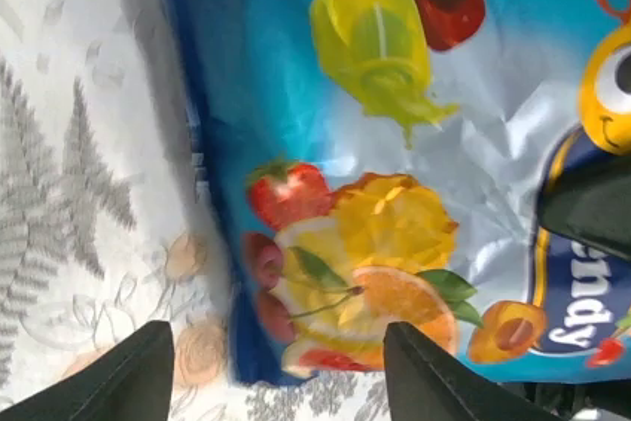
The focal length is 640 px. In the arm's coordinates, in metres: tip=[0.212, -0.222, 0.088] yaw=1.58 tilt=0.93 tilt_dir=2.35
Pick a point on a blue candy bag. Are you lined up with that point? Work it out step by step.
Blue candy bag: at (430, 106)
Going straight down, the gripper lands at: (104, 253)
Offset right in the image: about 0.052 m
Offset up in the image: about 0.049 m
Image right, in the arm's axes = (cos(yaw), sin(yaw)) = (cos(1.58), sin(1.58)) = (-0.009, 1.000)
Image up, in the arm's axes = (-sin(yaw), cos(yaw)) = (-1.000, -0.009)
Move = offset right * image right + offset up * image up = 0.052 * (-0.009, 1.000) + 0.049 * (-1.000, -0.009) = (-0.049, 0.052) m
Goal = tip + move = (0.212, -0.222) + (-0.049, 0.052) = (0.163, -0.170) m
Distance to move = sqrt((-0.049)^2 + 0.052^2) = 0.071 m
Lined up (within 0.02 m)? 0.071 >= 0.02, so no
